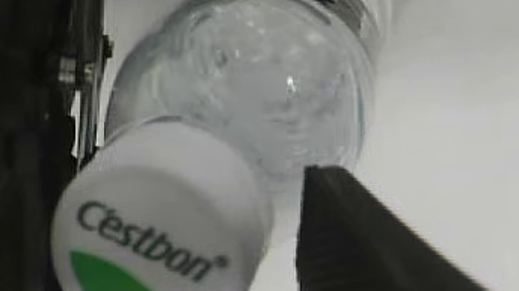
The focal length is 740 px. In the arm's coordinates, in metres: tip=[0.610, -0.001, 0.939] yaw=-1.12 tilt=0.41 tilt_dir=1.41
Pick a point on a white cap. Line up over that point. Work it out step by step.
White cap: pixel (160, 229)
Spot straight below the gripper: (162, 226)
Error right in the image: about 0.002 m
Error up in the image: about 0.001 m
Image right, in the arm's axes = (cos(yaw), sin(yaw)) = (cos(-1.12), sin(-1.12)) = (0.436, -0.900)
Image up, in the arm's axes = (-sin(yaw), cos(yaw)) = (0.900, 0.436)
Move = error right * image right + error up * image up = 0.002 * (0.436, -0.900) + 0.001 * (0.900, 0.436) = (0.002, -0.001) m
New position = tip + move = (0.610, -0.001) + (0.002, -0.001) = (0.612, -0.002) m
Distance to move = sqrt(0.002^2 + (-0.001)^2) = 0.002 m
Already lined up (within 0.02 m)? 0.002 < 0.02, so yes
